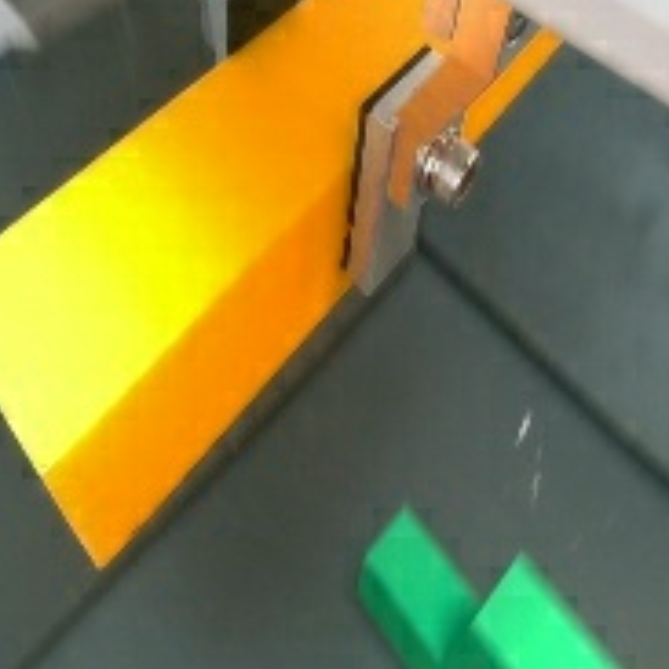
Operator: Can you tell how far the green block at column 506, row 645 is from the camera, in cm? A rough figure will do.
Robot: about 23 cm
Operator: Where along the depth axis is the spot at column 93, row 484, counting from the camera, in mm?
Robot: about 99 mm
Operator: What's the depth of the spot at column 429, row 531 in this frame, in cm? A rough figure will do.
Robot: about 35 cm
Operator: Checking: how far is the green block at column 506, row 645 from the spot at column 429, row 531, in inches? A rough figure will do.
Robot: about 5 in
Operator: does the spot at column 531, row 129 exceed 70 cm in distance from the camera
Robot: nope
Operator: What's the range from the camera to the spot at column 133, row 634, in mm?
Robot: about 307 mm
